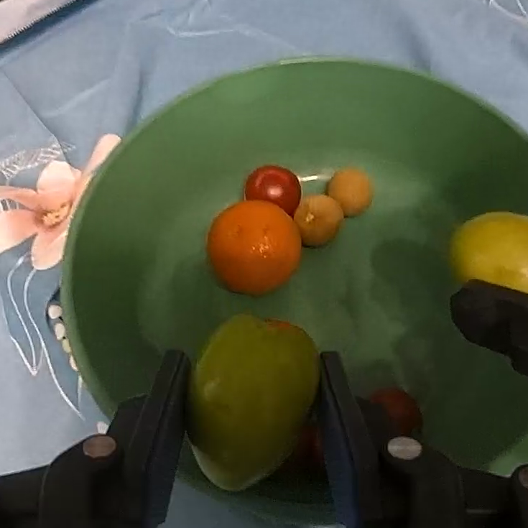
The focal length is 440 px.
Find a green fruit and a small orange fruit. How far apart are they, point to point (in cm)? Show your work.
Green fruit: at (257, 368), depth ≈ 9.7 cm
Small orange fruit: at (253, 239), depth ≈ 19.8 cm
Difference in the image plane ≈ 3.2 cm
Depth difference = 19.8 - 9.7 = 10.1 cm
Straight-line distance = √(difference in the image plane² + depth difference²) = √(3.2² + 10.1²) = 10.6 cm
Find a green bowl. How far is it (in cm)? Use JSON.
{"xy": [441, 158], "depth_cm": 21.3}
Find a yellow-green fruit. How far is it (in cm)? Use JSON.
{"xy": [505, 248], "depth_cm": 10.3}
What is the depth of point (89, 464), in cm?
6.9
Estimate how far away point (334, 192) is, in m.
0.232
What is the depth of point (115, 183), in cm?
18.2
